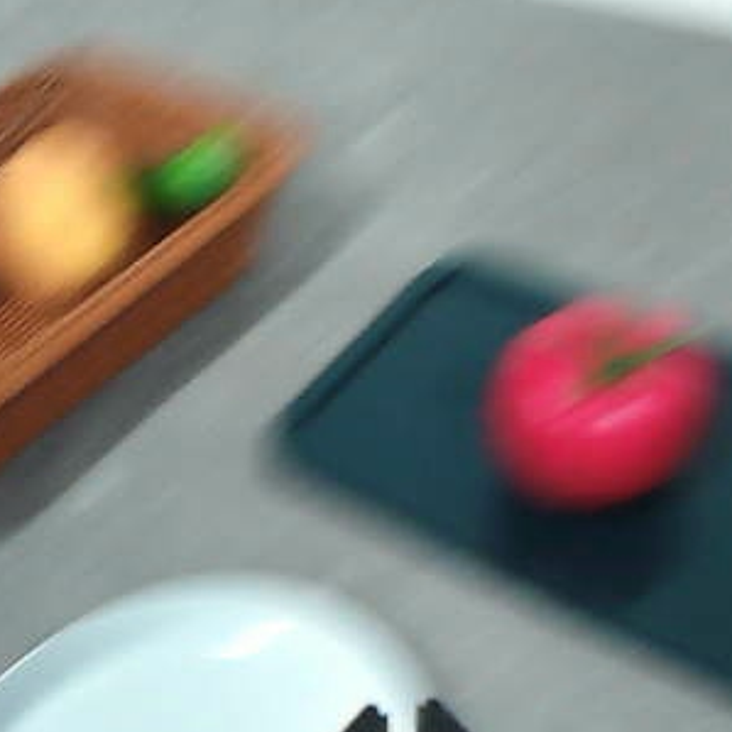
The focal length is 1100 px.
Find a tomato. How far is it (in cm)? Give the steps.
Location: (603, 392)
Opposite edges: (556, 312), (646, 491)
Size in the image = sqrt((646 - 556)^2 + (491 - 312)^2) = 200 px
True size ≈ 7.9 cm
Distance from the camera = focal length * true size / size in the image = 1100 * 7.9 / 200 = 43.5 cm
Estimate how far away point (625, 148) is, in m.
0.636
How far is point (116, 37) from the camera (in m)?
0.778
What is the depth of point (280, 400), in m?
0.524
